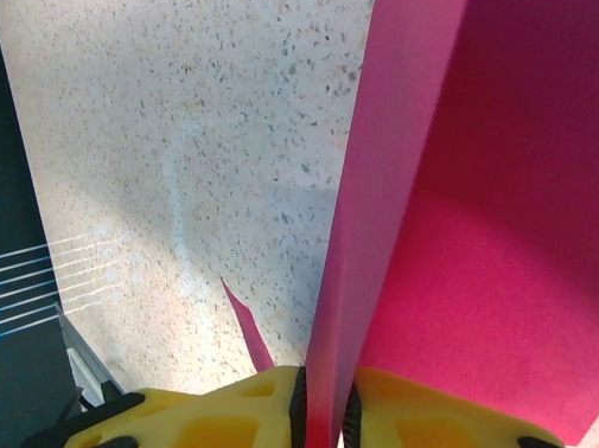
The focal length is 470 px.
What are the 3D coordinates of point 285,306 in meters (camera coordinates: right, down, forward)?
(-0.006, 0.036, 0.206)

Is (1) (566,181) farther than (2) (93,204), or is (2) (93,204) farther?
(2) (93,204)

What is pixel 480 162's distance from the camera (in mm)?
110

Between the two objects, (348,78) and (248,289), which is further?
(248,289)

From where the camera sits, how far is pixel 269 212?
0.197 m

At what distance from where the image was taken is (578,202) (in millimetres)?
97

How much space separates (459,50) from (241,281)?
0.157 m

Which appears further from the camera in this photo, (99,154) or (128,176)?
(99,154)

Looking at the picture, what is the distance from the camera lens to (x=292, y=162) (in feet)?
0.580

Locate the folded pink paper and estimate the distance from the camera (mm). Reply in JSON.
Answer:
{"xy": [505, 260], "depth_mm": 113}

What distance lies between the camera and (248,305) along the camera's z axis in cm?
23.2

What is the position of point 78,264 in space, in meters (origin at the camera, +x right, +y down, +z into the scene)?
(-0.239, 0.044, 0.511)

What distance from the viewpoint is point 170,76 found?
0.237 m

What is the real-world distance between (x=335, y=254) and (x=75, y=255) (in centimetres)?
43.3

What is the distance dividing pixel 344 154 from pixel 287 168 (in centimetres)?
3.2

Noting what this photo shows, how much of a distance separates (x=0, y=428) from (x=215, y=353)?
0.589 meters

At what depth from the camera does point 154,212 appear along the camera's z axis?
0.981ft

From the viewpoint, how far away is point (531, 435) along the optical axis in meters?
0.060
